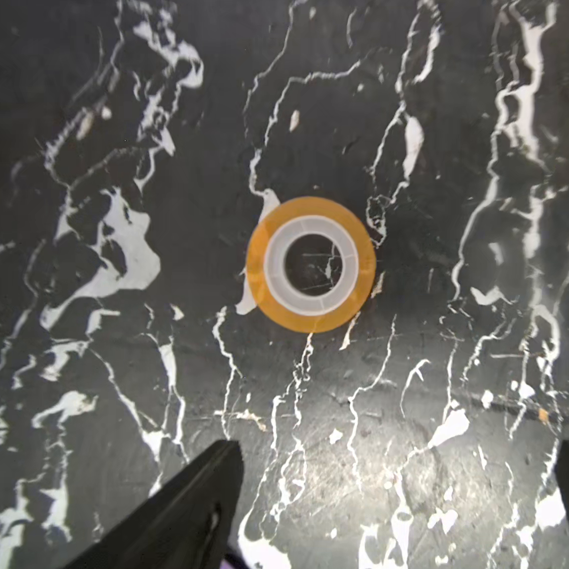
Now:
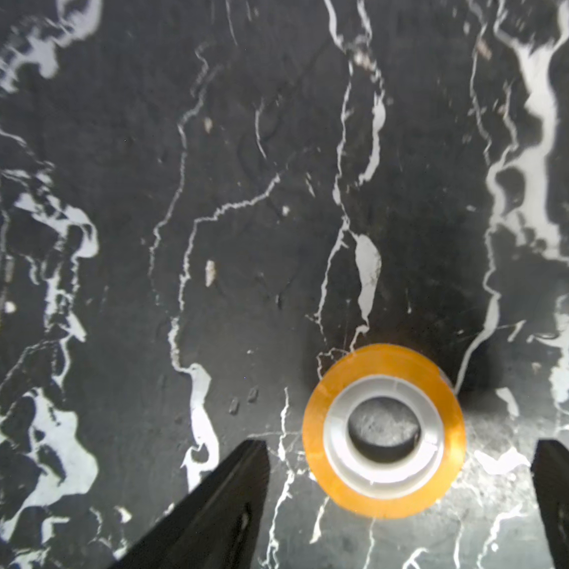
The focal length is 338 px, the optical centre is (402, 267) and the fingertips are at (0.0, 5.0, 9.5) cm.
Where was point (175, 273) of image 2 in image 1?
[265, 115]
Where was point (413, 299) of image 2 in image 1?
[441, 169]
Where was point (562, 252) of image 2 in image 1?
[538, 157]
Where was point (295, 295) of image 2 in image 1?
[358, 151]
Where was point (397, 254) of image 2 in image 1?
[434, 136]
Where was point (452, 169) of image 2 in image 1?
[476, 87]
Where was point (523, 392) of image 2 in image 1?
[506, 248]
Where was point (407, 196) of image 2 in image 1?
[446, 98]
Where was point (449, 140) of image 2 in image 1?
[476, 68]
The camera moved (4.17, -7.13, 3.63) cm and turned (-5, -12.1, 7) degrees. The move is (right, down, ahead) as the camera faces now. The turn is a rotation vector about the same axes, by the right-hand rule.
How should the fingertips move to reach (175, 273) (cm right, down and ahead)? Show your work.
Match in image 1: (265, 115)
Lens distortion: small
Corrected for the turn = (265, 115) rotated by (5, 12.1, -7) degrees = (320, 103)
Disparity in y = 103 - 273 = -170 px
Pixels from centre = 103 - 267 = -164 px
Depth = (focal length * move down - pixels from centre * move ahead) / disparity = (338 * (-7.13) - (-164) * 3.63) / (-170) = (-2409.94 - (-595.32)) / (-170) = -1814.62 / (-170) = 10.7 cm
Right of the camera = (x - centre x) * depth / focal length = (175 - 402) * 10.7 / 338 = -7.2 cm
Down from the camera = (y - centre y) * depth / focal length = (273 - 267) * 10.7 / 338 = 0.2 cm
From the fingertips = (right, down, depth) - fingertips = (-7.2, 0.2, 10.7) - (0.0, 5.0, 9.5) = (-7.2, -4.8, 1.2) cm
If I closed now, would that point be between the fingertips? no
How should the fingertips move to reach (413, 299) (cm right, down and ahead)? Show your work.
Match in image 1: (441, 169)
Lens distortion: small
Corrected for the turn = (441, 169) rotated by (5, 12.1, -7) degrees = (503, 122)
Disparity in y = 122 - 299 = -177 px
Pixels from centre = 122 - 267 = -145 px
Depth = (focal length * move down - pixels from centre * move ahead) / disparity = (338 * (-7.13) - (-145) * 3.63) / (-177) = (-2409.94 - (-526.35)) / (-177) = -1883.59 / (-177) = 10.6 cm
Right of the camera = (x - centre x) * depth / focal length = (413 - 402) * 10.6 / 338 = 0.3 cm
Down from the camera = (y - centre y) * depth / focal length = (299 - 267) * 10.6 / 338 = 1.0 cm
From the fingertips = (right, down, depth) - fingertips = (0.3, 1.0, 10.6) - (0.0, 5.0, 9.5) = (0.3, -4.0, 1.1) cm
If I closed now, would that point be between the fingertips? no
